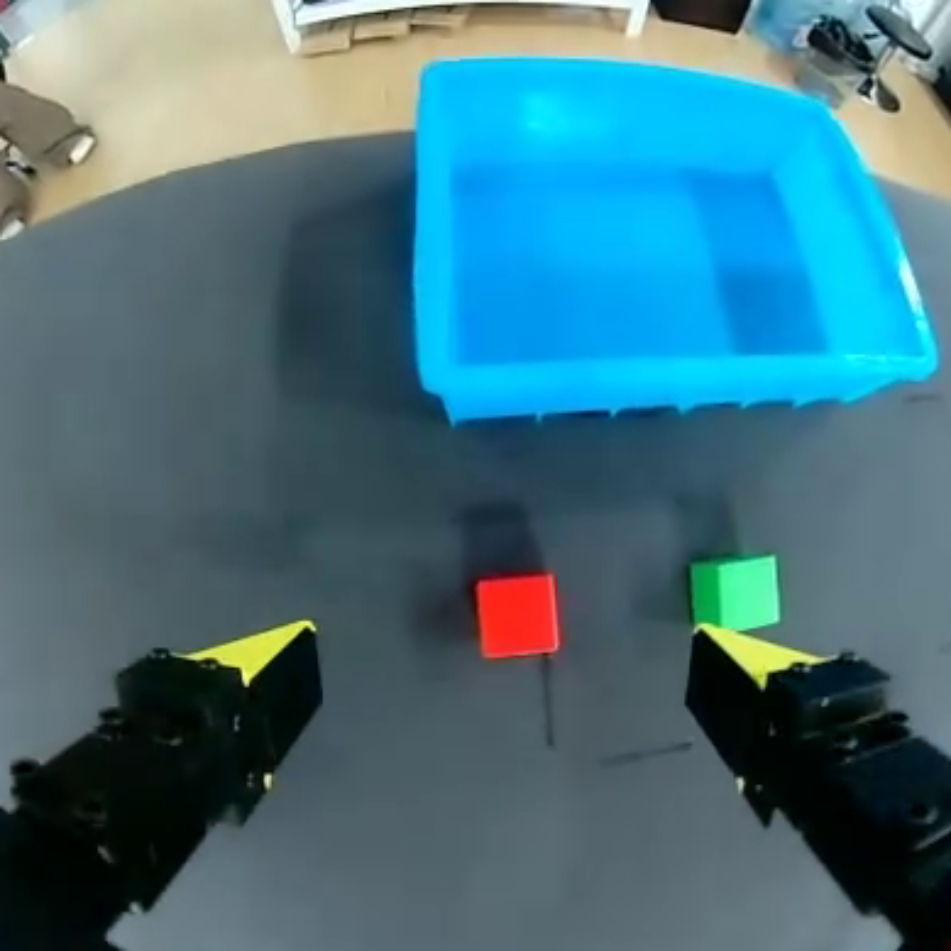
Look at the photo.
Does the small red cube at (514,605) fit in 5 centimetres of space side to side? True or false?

true

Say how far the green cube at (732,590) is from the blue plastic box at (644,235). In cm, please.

approx. 18.2 centimetres

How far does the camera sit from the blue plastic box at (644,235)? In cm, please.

approx. 25.1 centimetres

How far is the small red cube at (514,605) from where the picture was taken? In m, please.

approx. 0.187 metres

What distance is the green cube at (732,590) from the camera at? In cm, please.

approx. 19.0 centimetres

